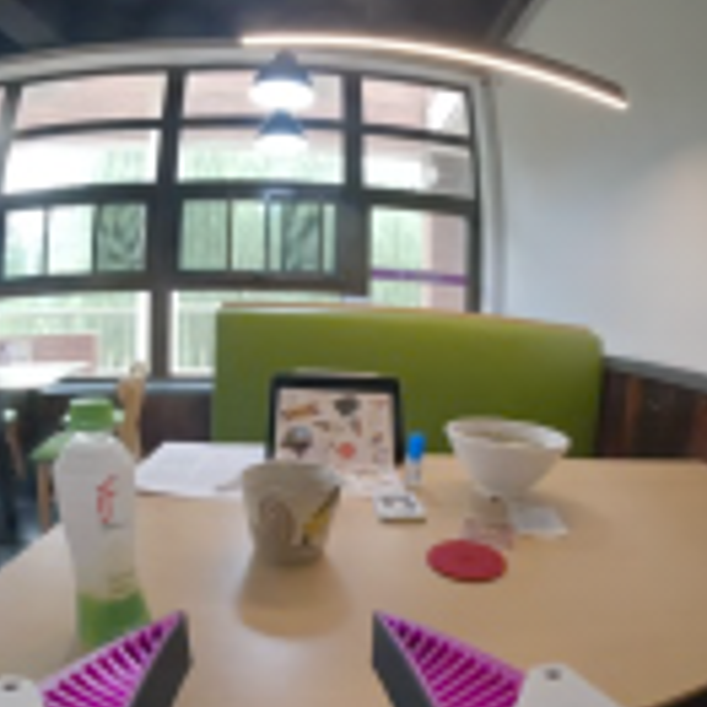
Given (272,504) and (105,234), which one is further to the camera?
(105,234)

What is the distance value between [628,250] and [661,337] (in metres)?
0.424

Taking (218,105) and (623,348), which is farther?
(218,105)

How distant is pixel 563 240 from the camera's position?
234.5 centimetres

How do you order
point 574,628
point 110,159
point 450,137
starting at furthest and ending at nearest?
point 450,137, point 110,159, point 574,628

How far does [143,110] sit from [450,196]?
2357 mm

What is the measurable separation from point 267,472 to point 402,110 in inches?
138.62

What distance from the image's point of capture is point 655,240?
157.0 centimetres

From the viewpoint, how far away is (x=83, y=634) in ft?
0.910

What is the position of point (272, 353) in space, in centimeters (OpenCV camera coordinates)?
(-24.9, -0.4, 146.1)

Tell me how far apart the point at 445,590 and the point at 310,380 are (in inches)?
22.52

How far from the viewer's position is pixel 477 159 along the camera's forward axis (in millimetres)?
3327

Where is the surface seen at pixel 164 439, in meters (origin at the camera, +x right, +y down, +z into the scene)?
(-1.266, 0.559, 2.967)

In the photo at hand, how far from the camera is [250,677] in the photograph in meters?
0.269

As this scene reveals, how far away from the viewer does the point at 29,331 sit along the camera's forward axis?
287.6cm

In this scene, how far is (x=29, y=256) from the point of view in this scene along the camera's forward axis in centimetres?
276.0

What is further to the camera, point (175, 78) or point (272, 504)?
point (175, 78)

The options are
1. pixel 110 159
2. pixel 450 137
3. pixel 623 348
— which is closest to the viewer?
pixel 623 348

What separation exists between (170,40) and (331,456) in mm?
3309

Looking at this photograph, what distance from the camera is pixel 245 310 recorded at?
58.22 inches

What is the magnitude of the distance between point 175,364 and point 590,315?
271.0 centimetres

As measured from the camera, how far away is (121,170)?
294.4 centimetres

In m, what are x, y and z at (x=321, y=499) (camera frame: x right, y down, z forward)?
(-0.030, 0.140, 0.443)
